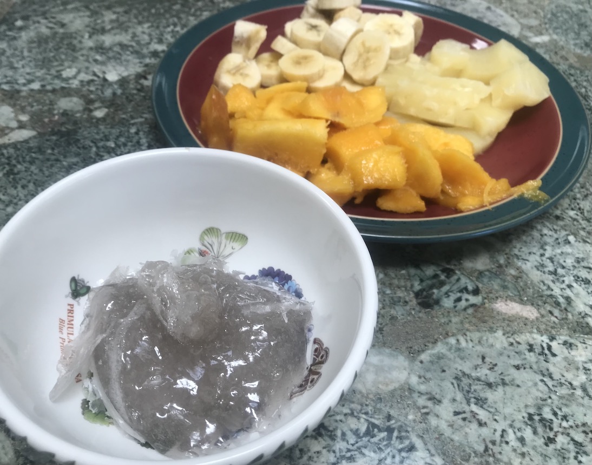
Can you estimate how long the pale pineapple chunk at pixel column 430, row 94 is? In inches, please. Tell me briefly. I'd guess 2.5 inches.
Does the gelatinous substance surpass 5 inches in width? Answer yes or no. no
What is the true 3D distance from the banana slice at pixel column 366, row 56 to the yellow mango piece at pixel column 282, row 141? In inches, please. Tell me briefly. Close to 4.7 inches.
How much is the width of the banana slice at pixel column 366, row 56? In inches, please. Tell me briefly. 1.1 inches
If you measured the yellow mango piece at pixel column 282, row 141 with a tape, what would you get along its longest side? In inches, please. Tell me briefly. It's about 1.8 inches long.
